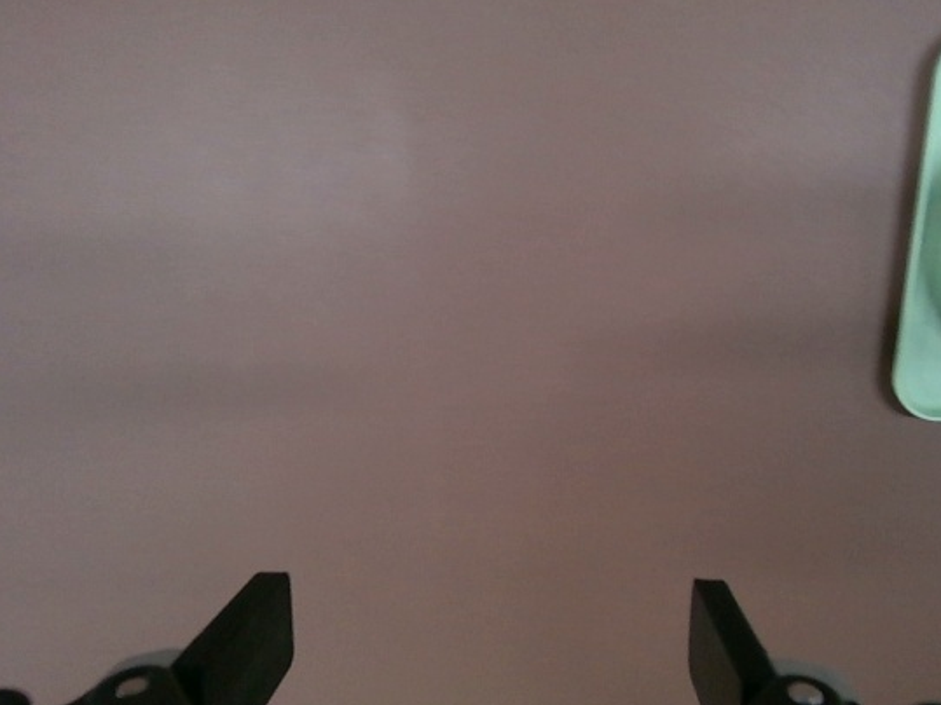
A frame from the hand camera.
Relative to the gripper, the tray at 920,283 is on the right.
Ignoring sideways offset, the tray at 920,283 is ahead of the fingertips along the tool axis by 0.31m.
